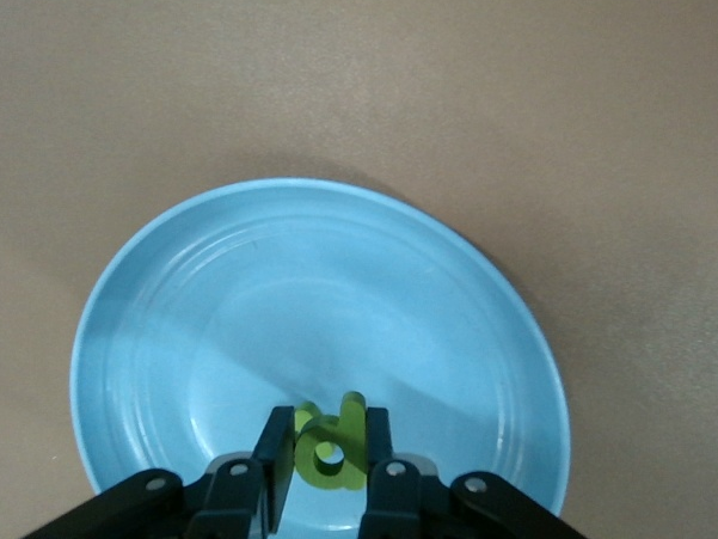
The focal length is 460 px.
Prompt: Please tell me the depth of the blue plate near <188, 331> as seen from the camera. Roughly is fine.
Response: 196 mm

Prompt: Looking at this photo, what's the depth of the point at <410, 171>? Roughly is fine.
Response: 176 mm

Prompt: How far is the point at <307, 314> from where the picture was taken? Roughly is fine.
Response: 187 mm

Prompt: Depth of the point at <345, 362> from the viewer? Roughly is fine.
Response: 188 mm

